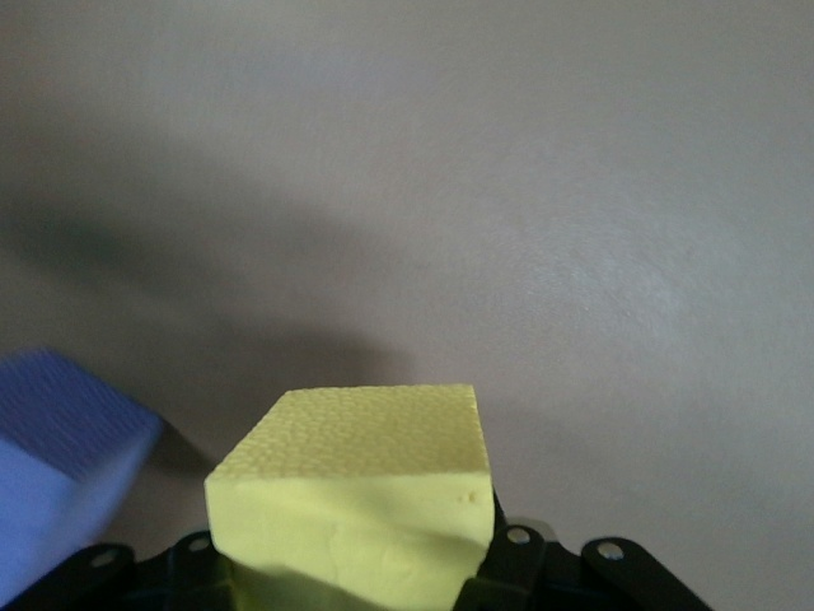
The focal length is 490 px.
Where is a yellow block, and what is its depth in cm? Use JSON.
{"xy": [351, 503], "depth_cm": 10.1}
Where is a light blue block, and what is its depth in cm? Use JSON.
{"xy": [78, 439], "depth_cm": 17.3}
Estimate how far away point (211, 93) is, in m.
0.198
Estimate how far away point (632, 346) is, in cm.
21.3
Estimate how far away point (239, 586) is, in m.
0.105
